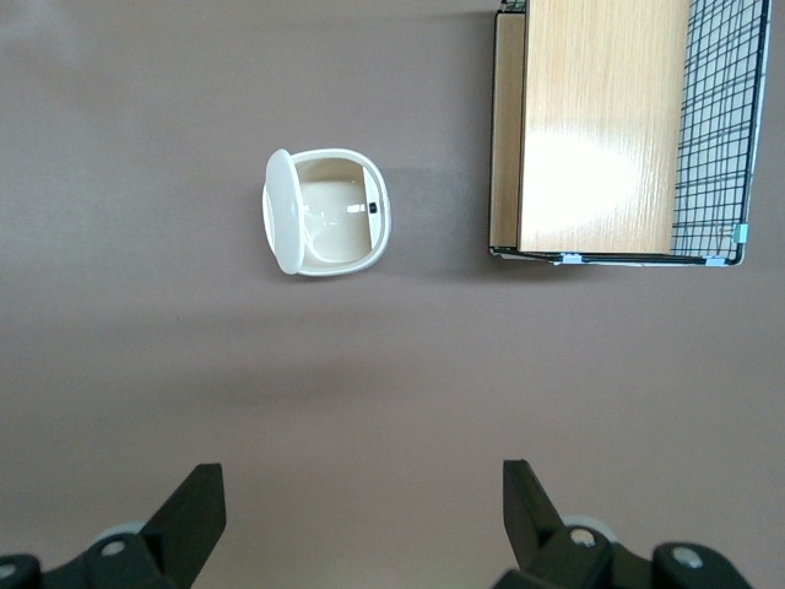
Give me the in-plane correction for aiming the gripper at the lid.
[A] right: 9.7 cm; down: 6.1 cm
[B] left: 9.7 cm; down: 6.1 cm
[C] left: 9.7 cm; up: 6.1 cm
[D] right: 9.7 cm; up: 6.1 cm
C

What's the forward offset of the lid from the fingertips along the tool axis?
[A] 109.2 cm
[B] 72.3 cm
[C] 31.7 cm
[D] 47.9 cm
C

